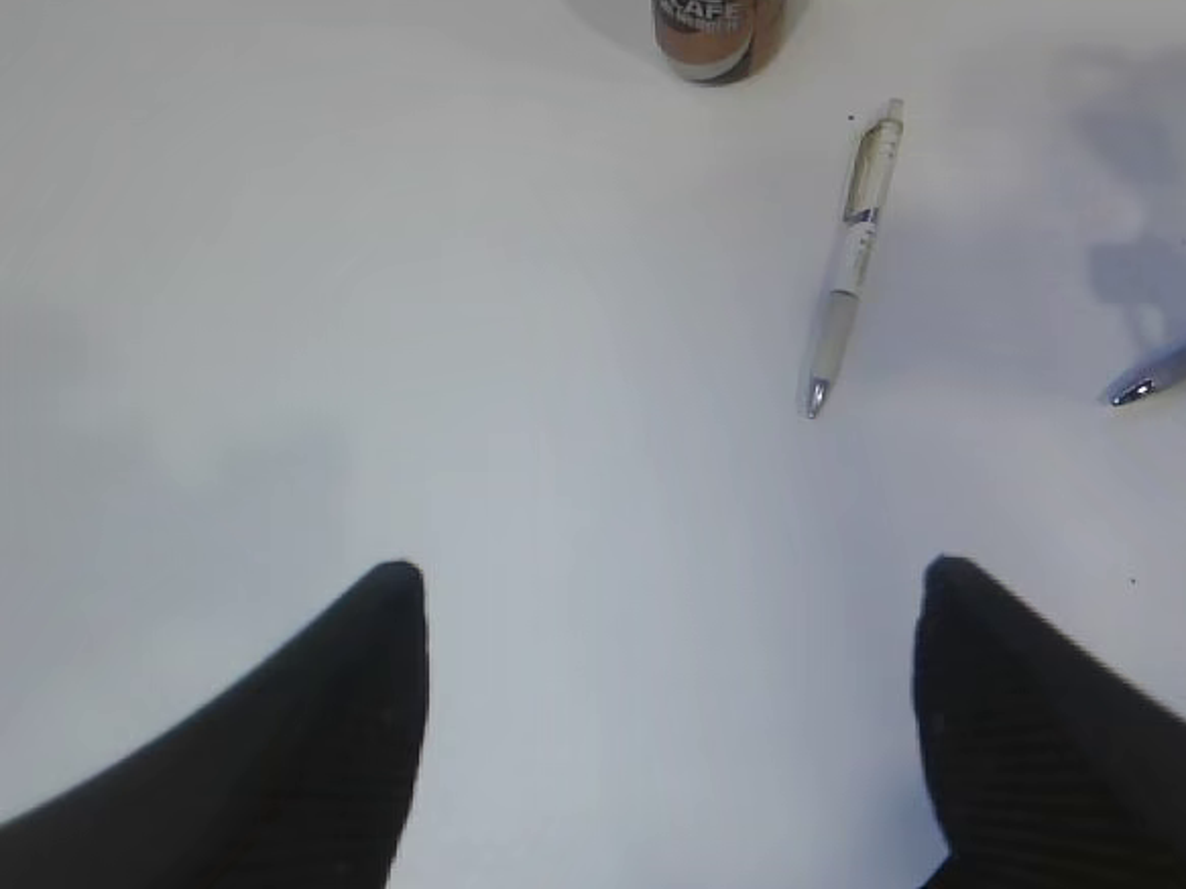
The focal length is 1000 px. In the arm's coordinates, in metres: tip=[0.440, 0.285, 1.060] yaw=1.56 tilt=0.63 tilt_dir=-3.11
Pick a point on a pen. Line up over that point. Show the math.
Pen: pixel (879, 145)
Where the gripper would land: (684, 635)
Offset right in the picture ≈ 0.084 m
Offset up in the picture ≈ 0.205 m
Picture right, in the arm's axes = (cos(yaw), sin(yaw)) = (cos(1.56), sin(1.56)) = (0.011, 1.000)
Picture up, in the arm's axes = (-sin(yaw), cos(yaw)) = (-1.000, 0.011)
Move = offset right × picture right + offset up × picture up = 0.084 × (0.011, 1.000) + 0.205 × (-1.000, 0.011) = (-0.204, 0.086) m
Goal = tip + move = (0.440, 0.285) + (-0.204, 0.086) = (0.236, 0.371) m
Length of the move = √((-0.204)² + 0.086²) = 0.221 m
Lined up before the move (within 0.02 m)? 0.221 ≥ 0.02, so no
